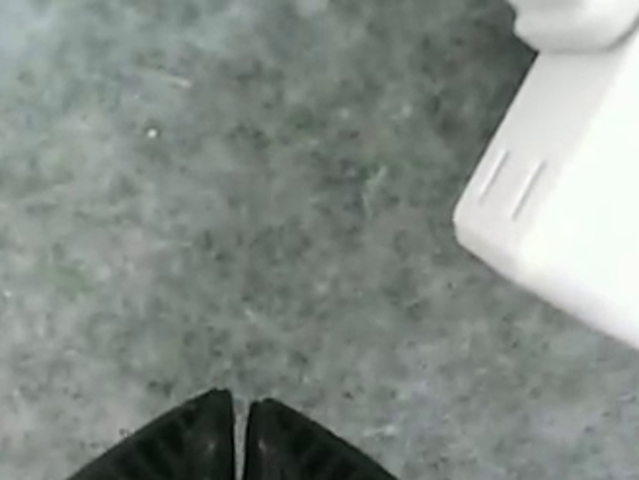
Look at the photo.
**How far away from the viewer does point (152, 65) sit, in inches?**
4.4 in

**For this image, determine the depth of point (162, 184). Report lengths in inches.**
4.5 in

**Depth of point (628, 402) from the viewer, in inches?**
5.1 in

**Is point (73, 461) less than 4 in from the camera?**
No

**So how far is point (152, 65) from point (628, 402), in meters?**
0.081 m

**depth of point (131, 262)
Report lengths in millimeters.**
118 mm

